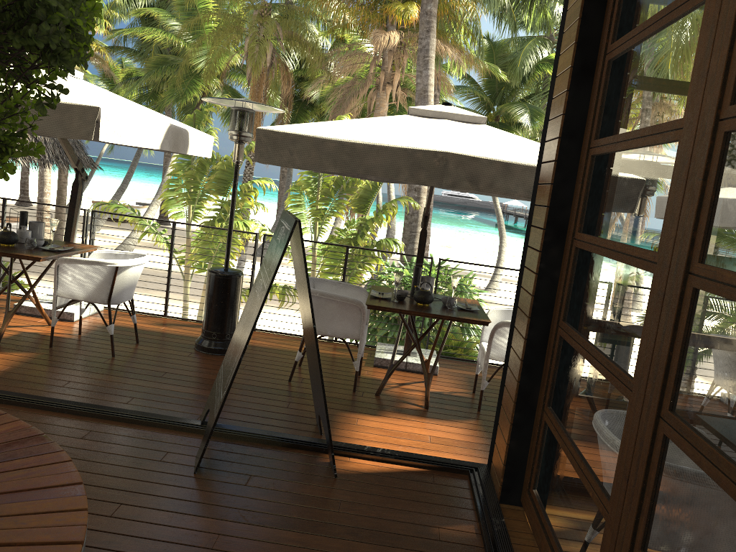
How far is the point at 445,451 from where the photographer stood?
4.08m

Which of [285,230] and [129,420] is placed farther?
[129,420]

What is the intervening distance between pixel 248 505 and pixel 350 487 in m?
0.59

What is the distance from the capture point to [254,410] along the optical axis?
14.2ft

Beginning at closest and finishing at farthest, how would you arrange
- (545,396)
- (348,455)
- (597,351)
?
(597,351) → (545,396) → (348,455)

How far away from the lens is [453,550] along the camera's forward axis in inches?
117

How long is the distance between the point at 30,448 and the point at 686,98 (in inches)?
102

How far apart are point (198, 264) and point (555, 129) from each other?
10.3 metres

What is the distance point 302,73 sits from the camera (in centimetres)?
3260

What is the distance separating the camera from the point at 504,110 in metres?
30.4

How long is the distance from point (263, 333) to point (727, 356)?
5.16m

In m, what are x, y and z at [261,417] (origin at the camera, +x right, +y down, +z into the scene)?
(-0.70, 1.02, 4.23)

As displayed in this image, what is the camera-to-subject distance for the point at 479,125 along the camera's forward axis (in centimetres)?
470

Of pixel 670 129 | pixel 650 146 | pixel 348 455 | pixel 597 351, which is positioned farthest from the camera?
pixel 348 455

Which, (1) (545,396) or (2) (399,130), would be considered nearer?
(1) (545,396)

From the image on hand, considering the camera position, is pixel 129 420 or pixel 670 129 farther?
pixel 129 420

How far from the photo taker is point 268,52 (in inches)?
760

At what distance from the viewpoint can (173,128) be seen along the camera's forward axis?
522cm

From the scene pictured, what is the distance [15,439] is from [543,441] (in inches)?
94.5

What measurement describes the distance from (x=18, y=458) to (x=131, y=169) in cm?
3055

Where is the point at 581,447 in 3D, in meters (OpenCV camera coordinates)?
(0.90, 0.77, 2.68)

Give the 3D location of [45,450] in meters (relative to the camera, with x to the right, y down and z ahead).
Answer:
(-1.16, 0.67, 2.30)

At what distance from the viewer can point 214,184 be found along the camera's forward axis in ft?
35.1
